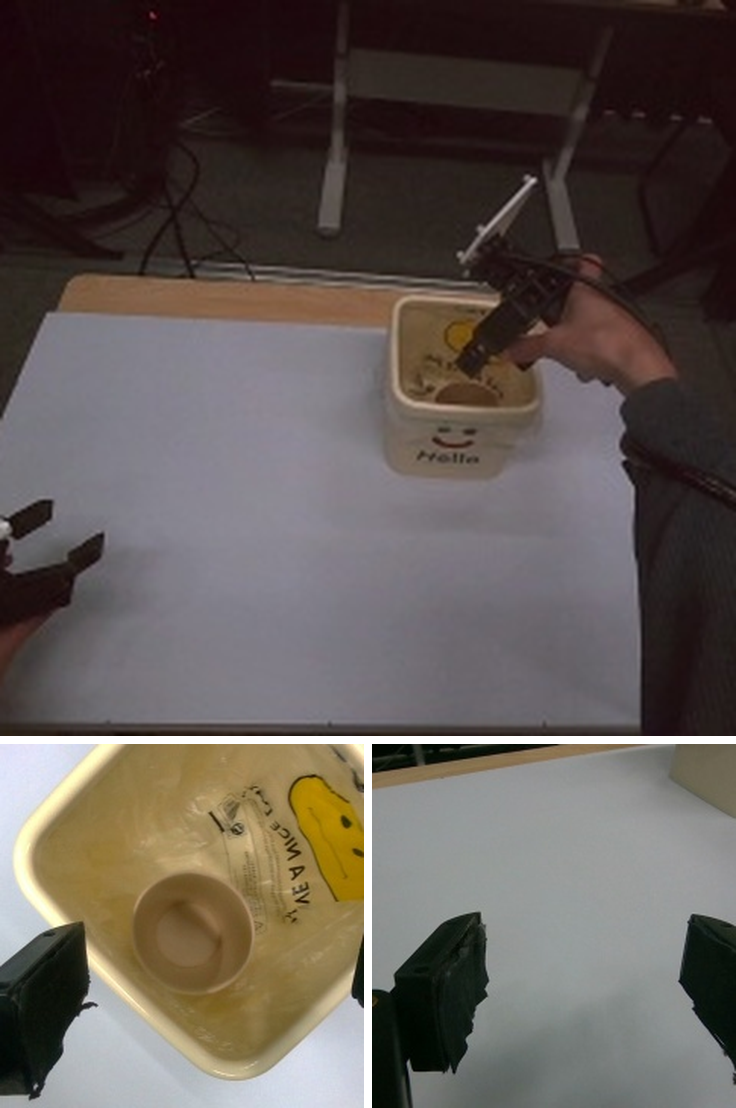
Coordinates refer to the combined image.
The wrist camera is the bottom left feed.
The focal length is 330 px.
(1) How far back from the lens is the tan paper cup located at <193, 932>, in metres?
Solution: 0.280 metres
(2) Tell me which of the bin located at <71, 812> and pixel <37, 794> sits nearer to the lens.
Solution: the bin located at <71, 812>
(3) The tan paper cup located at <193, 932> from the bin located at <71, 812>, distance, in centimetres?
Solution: 15.3 centimetres
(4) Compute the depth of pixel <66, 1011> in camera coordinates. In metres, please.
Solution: 0.082 metres
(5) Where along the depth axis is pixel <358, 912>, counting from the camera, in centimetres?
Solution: 17.1 centimetres
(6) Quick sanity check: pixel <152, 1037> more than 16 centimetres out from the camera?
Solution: yes
